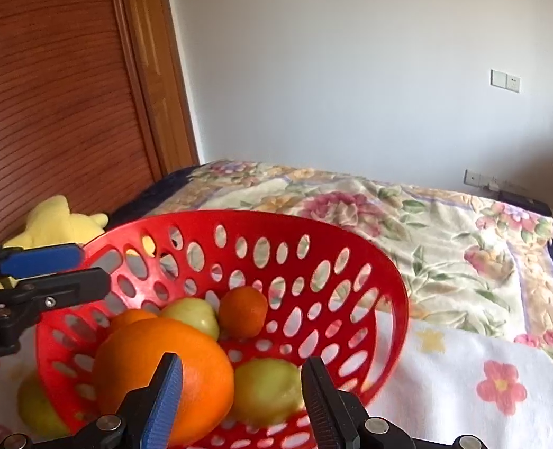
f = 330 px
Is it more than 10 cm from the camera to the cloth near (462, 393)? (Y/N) Y
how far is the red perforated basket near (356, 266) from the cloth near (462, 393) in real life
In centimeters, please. 14.1 cm
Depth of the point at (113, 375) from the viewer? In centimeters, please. 13.8 cm
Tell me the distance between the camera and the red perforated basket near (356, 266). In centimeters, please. 23.3 cm
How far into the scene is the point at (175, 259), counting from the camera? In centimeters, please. 28.9 cm
